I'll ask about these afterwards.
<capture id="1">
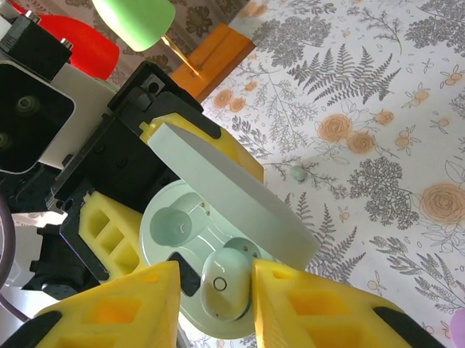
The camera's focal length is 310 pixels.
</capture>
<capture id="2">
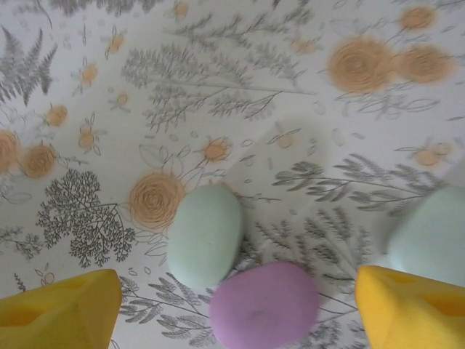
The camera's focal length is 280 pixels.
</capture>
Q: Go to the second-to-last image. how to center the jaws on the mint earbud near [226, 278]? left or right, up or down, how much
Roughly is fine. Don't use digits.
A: Right by three millimetres, down by two millimetres.
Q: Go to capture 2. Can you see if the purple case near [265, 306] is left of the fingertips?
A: No.
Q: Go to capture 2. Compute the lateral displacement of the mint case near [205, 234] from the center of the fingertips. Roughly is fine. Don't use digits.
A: Left by seventeen millimetres.
